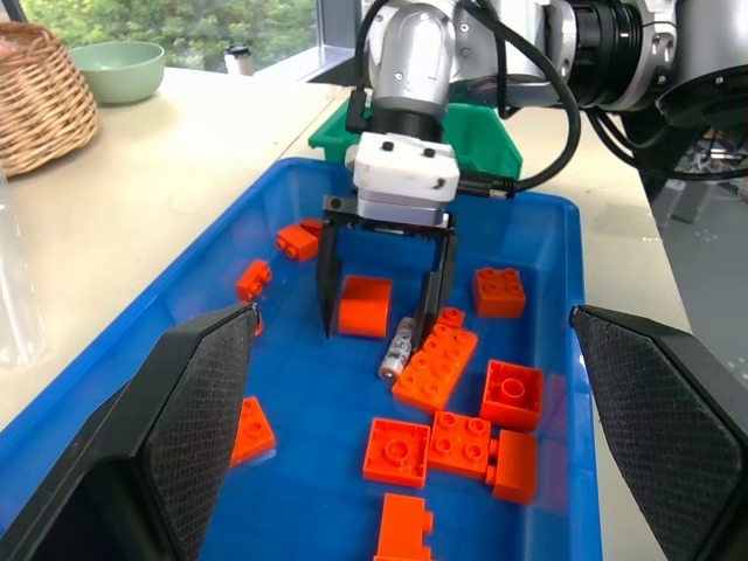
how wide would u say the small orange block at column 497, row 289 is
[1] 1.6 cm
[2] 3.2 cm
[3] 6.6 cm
2
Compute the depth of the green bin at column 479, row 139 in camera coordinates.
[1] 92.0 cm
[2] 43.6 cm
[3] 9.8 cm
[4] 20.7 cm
2
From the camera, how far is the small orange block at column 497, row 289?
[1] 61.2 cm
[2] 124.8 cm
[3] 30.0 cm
3
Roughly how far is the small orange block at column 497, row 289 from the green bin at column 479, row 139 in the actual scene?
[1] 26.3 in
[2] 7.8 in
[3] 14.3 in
2
